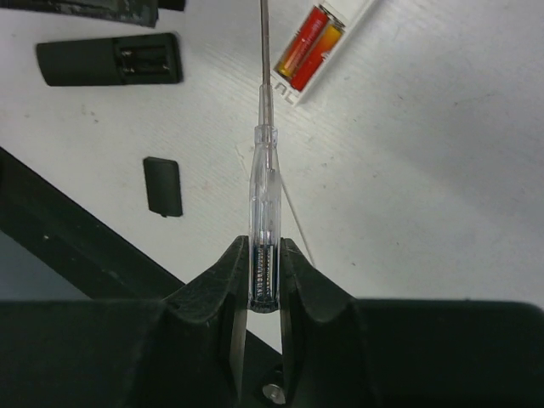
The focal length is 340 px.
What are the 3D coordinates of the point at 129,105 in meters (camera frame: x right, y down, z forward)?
(-0.128, -0.088, 0.303)

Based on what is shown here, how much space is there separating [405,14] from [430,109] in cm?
6.0

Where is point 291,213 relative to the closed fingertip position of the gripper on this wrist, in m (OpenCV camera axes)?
(0.021, -0.010, 0.133)

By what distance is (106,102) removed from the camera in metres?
0.311

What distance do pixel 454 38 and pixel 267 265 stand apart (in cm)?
17.9

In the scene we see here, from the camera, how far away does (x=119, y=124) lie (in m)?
0.316

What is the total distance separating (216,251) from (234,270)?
239 mm

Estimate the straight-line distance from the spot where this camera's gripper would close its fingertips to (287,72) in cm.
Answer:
12.5

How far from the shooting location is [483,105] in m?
0.204

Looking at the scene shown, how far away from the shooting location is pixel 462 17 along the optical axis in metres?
0.191

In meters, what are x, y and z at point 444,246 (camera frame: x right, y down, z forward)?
(0.130, 0.032, 0.247)

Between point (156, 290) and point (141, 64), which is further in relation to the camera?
point (156, 290)

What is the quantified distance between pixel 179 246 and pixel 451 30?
294 millimetres

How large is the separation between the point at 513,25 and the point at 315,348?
22.1 centimetres

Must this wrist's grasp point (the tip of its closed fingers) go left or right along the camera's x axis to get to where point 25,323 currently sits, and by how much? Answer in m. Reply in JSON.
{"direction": "left", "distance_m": 0.021}

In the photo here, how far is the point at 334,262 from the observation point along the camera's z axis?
288 millimetres

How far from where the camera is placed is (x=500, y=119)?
204mm

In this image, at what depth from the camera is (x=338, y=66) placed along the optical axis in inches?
8.89

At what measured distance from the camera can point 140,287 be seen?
1.315 feet

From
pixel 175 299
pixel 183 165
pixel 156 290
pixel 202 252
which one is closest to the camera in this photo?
pixel 175 299

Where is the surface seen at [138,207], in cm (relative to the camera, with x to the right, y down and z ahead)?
(-13.9, 0.5, 35.1)

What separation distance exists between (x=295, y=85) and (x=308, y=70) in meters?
0.013

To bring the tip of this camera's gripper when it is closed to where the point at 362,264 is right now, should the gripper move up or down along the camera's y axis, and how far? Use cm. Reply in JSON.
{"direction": "down", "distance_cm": 3.3}

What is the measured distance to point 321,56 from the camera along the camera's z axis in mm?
207

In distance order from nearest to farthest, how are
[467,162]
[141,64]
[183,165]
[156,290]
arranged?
[467,162] < [141,64] < [183,165] < [156,290]

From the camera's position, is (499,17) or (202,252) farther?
(202,252)

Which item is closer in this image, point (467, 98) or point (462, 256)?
point (467, 98)
